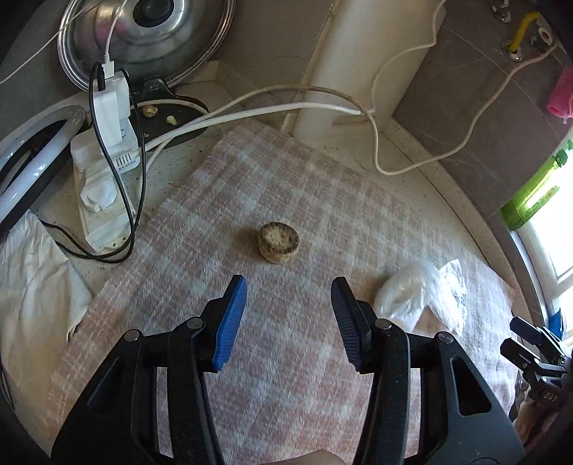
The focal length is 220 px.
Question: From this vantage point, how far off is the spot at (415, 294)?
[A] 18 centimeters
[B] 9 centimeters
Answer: [A] 18 centimeters

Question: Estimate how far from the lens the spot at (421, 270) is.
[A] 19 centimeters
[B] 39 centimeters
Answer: [A] 19 centimeters

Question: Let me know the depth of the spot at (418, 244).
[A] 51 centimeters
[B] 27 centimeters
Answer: [B] 27 centimeters

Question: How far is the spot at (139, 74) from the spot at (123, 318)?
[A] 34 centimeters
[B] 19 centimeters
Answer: [A] 34 centimeters

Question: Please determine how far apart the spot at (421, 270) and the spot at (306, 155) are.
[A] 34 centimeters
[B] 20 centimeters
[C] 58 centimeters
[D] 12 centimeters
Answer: [B] 20 centimeters

